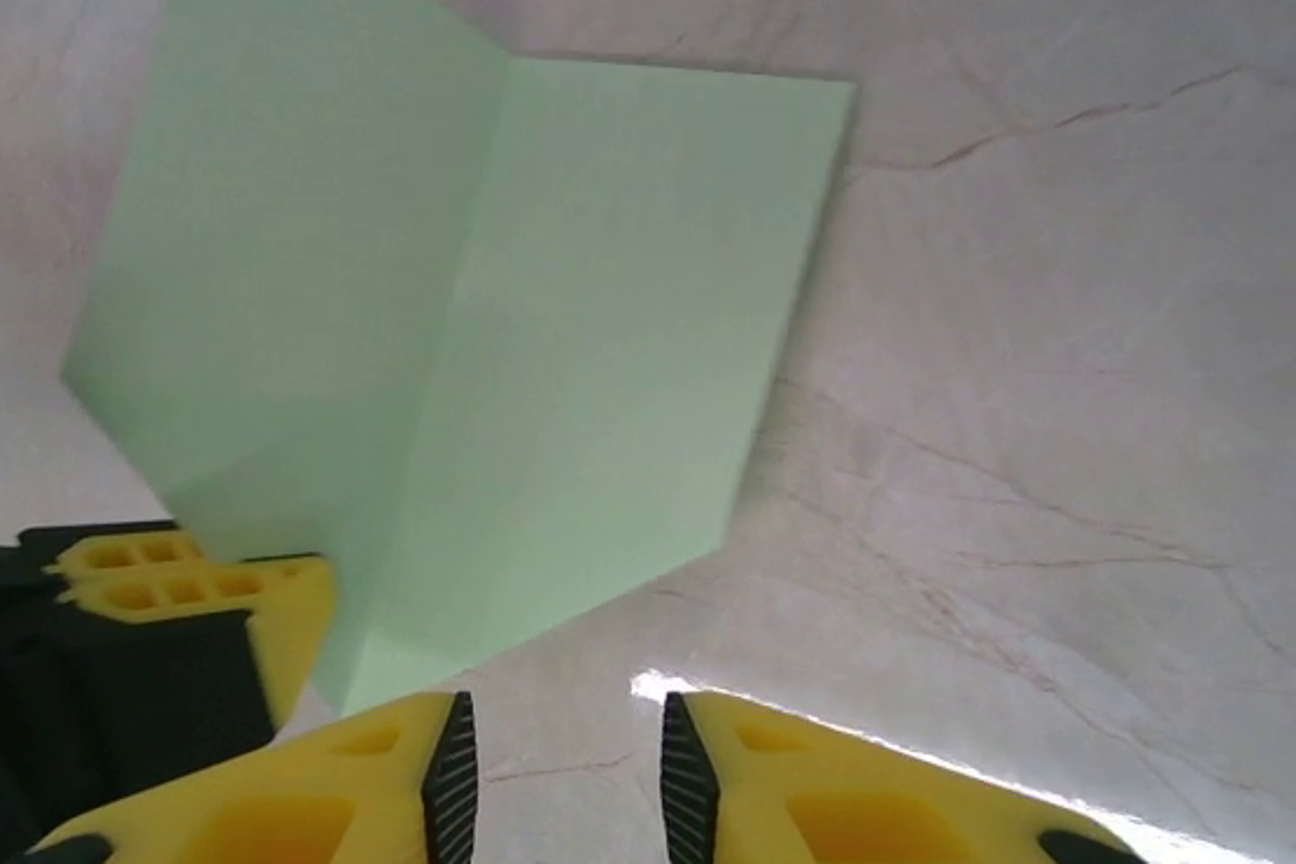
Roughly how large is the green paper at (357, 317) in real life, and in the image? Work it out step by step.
Actual span ≈ 14.7 cm
Edges: (105, 242), (751, 435)
Apparent span = √((751 − 105)² + (435 − 242)²) = 674 px
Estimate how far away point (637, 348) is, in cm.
23.1
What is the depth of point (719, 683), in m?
0.22
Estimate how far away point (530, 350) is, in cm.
25.1
